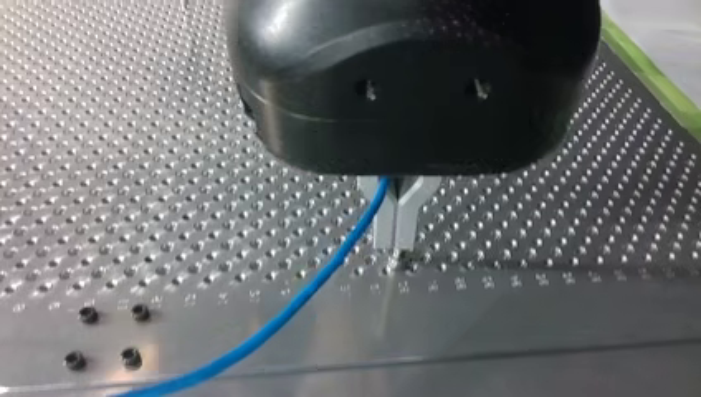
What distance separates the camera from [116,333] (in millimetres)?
299

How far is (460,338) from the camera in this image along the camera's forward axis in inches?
12.43

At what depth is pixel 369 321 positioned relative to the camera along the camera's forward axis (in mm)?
319

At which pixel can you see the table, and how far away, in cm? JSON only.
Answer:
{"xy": [124, 124], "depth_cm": 44.8}

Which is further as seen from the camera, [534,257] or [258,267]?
[534,257]

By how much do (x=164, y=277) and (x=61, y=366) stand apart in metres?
0.077

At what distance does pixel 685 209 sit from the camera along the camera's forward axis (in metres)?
0.424

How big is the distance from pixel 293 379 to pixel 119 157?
248 mm

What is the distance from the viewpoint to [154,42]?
0.564 meters

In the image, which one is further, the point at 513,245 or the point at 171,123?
the point at 171,123

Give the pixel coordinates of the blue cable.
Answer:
(285, 315)

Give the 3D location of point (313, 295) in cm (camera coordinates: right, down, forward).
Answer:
(-2.8, 5.3, 33.0)

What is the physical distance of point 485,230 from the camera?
1.267 ft

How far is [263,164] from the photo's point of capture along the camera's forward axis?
1.389 ft

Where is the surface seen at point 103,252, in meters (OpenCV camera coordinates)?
(-0.174, 0.026, 0.347)

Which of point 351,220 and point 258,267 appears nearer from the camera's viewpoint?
point 258,267

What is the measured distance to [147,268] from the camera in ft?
1.101

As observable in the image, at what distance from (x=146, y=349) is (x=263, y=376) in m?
0.071

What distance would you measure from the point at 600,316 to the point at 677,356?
1.92 inches
